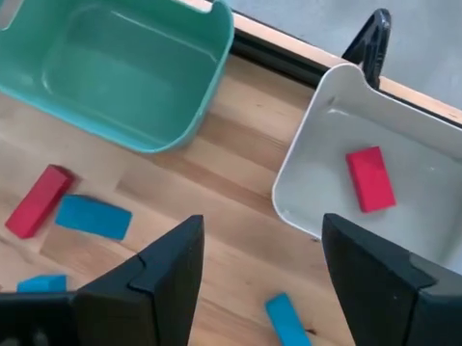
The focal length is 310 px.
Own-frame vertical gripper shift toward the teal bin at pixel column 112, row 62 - up
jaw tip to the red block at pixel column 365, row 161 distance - 23.5 cm
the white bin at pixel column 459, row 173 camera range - 32.1 cm
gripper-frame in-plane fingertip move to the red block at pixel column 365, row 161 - right by 11.6 cm, then down by 4.1 cm
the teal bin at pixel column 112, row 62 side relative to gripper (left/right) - left
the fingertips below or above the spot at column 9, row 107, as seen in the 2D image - below
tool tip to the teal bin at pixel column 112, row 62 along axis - 26.2 cm
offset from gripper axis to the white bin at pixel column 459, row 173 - right by 21.9 cm, then down by 5.5 cm
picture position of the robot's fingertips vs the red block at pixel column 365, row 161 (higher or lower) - lower
